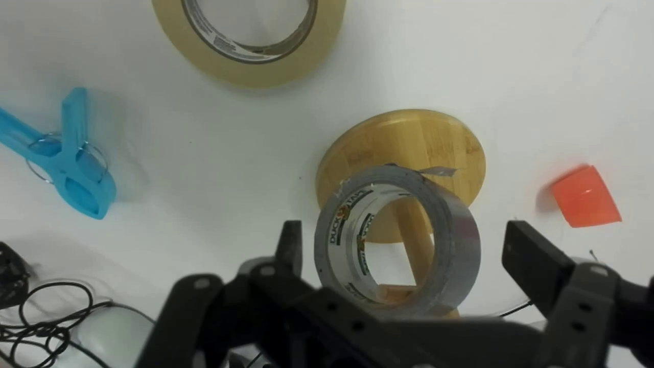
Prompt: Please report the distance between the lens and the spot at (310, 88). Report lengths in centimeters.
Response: 30.1 centimeters.

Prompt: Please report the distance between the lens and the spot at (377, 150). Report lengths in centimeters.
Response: 33.3 centimeters.

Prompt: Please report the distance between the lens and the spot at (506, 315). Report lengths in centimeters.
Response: 57.5 centimeters.

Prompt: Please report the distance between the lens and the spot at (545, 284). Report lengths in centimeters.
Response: 12.8 centimeters.

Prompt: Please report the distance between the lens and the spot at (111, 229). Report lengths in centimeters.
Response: 38.4 centimeters.

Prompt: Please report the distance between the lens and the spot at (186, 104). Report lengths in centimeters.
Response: 29.8 centimeters.

